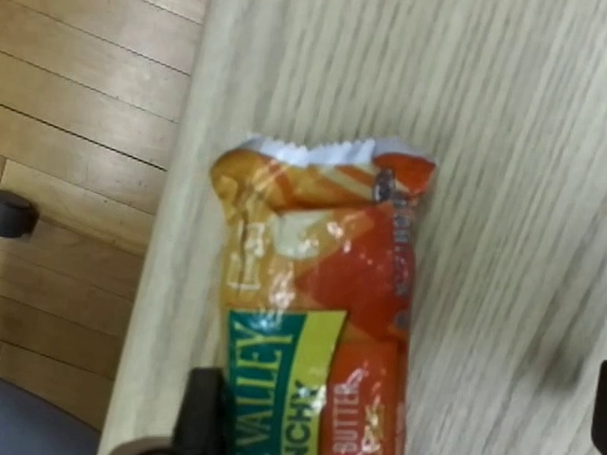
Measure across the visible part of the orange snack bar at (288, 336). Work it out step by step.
Physical size ≈ 4.1 cm
Opposite edges: (224, 330), (408, 348)
Size in the image = √((408 − 224)² + (348 − 330)²) = 185 px
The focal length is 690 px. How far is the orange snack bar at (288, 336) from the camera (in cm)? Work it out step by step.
Distance = focal length × physical size / size in the image = 690 × 4.1 / 185 = 15.3 cm
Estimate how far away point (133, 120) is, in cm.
84.5
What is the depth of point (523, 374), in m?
0.171
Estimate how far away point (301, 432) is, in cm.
15.5
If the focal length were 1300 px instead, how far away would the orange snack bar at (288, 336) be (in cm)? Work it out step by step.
Distance = focal length × physical size / size in the image = 1300 × 4.1 / 185 = 28.8 cm
